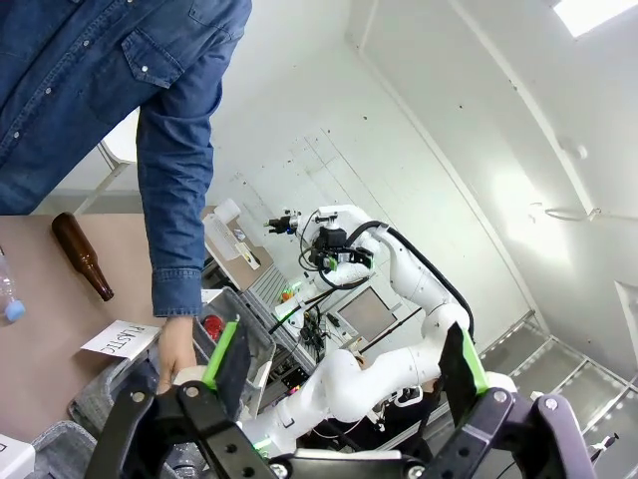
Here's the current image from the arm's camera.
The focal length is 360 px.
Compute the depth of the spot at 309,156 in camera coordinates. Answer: Around 3.15 m.
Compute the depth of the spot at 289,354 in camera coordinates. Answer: Around 2.13 m.
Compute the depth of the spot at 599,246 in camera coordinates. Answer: Around 1.89 m.
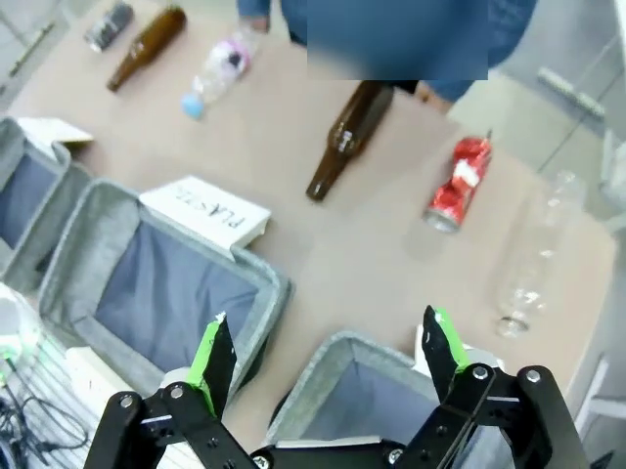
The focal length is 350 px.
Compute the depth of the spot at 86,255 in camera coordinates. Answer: Around 0.43 m.
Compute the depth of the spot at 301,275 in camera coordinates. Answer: Around 0.45 m.
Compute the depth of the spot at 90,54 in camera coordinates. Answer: Around 0.56 m.
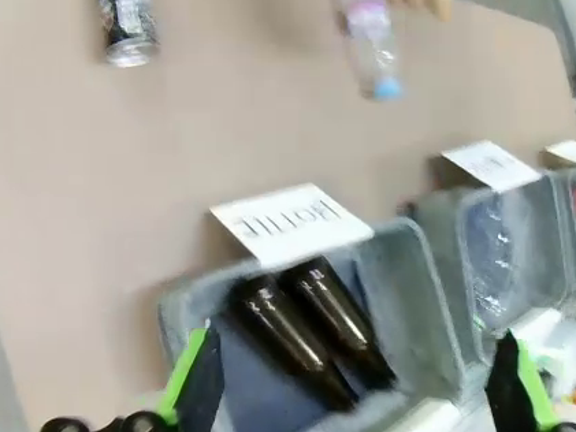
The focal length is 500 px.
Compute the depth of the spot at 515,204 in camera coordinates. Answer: Around 0.77 m.
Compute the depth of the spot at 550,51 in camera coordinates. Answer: Around 1.01 m.
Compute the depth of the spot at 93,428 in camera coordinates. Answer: Around 0.40 m.
